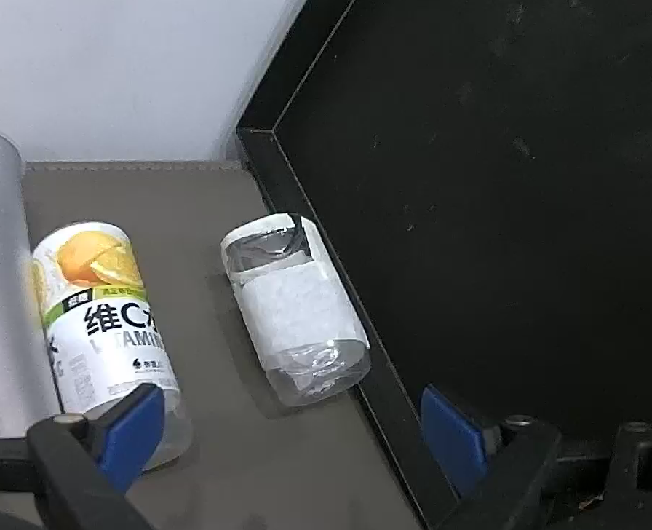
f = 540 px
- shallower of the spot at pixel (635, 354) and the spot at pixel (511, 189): the spot at pixel (635, 354)
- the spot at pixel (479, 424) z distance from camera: 11 centimetres
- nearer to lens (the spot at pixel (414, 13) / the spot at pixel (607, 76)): the spot at pixel (607, 76)
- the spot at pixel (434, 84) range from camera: 31 centimetres
